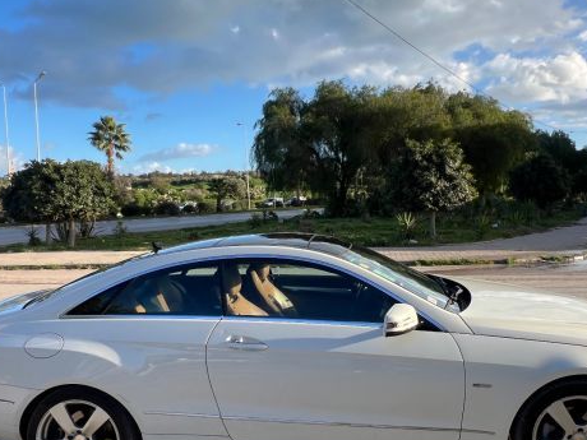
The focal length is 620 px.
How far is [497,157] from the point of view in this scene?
31801 mm

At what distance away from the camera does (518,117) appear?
109ft

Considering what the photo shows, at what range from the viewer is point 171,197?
2815 inches

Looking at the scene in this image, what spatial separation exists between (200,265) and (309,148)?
30.8 meters

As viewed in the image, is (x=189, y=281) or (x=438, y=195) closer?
(x=189, y=281)

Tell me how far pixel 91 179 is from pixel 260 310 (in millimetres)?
19448

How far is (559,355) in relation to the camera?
129 inches

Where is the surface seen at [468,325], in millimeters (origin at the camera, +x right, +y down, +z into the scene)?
(993, 599, 3431)

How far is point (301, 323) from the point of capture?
354cm

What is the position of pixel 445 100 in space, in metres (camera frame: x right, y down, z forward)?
(8.72, -6.86, 34.94)

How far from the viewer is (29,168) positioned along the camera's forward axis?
70.7 feet

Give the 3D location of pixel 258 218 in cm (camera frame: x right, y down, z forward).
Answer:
(-166, -6, 2948)

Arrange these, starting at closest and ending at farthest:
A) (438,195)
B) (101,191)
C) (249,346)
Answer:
(249,346), (438,195), (101,191)

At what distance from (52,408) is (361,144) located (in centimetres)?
2968

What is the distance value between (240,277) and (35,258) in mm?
16551

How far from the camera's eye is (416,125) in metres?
31.5

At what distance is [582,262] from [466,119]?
17910mm

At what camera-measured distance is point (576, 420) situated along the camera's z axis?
3.34 metres

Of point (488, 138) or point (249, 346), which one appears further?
point (488, 138)

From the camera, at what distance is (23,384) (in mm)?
3688

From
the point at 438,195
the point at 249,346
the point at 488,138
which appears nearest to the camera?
the point at 249,346

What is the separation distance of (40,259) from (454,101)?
2442 centimetres
